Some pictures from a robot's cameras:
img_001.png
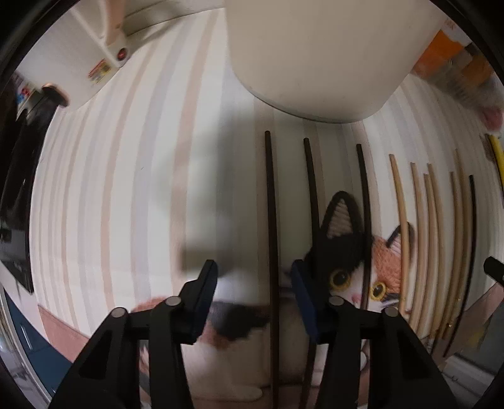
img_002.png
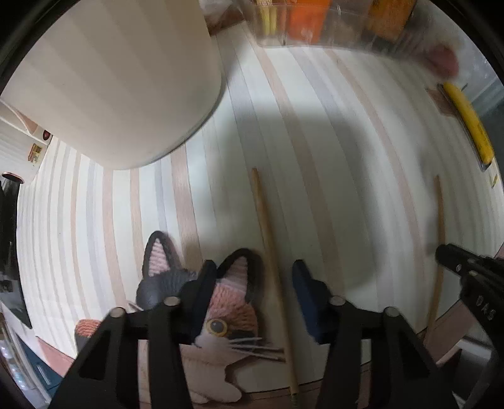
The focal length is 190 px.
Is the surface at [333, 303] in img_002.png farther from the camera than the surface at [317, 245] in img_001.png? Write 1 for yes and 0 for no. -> 0
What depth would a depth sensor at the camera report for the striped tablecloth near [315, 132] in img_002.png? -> about 12.4 cm
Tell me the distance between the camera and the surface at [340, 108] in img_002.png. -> about 12.6 cm
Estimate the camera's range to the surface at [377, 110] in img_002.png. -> about 12.4 cm
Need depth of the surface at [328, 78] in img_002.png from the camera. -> about 13.1 cm
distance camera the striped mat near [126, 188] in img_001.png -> about 12.6 cm
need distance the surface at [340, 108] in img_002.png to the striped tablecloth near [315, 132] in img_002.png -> about 3.7 cm
